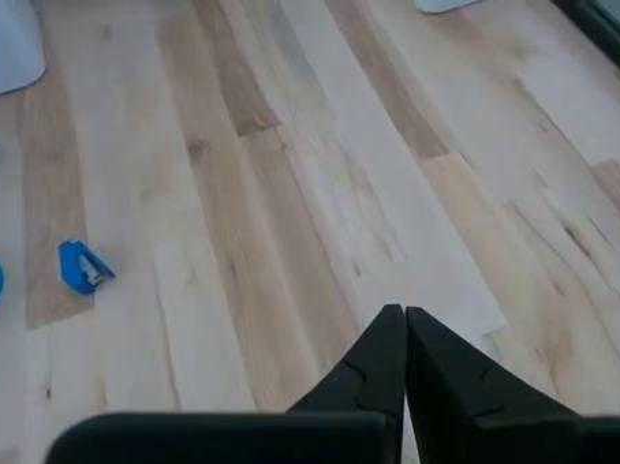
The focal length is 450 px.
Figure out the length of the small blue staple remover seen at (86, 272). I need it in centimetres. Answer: 3.9cm.
